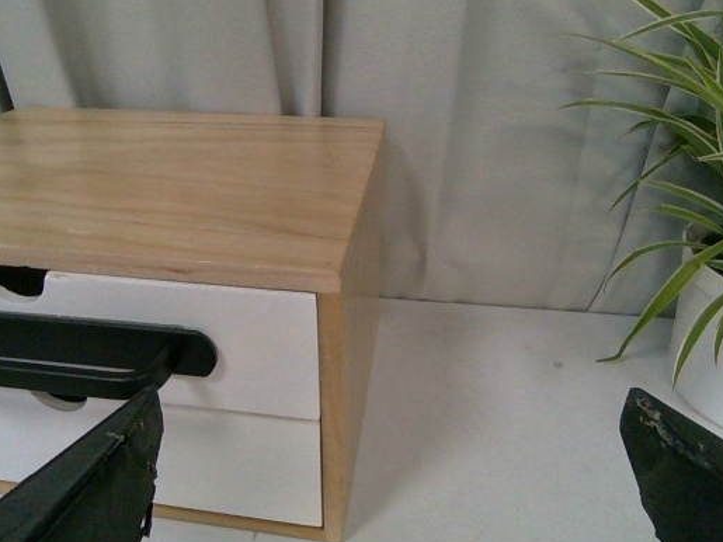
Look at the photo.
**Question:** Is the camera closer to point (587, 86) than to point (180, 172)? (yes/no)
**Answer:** no

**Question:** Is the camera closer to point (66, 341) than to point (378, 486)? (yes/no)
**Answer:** yes

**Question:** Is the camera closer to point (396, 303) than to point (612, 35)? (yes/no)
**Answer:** no

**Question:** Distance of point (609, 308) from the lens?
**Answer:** 24.2 inches

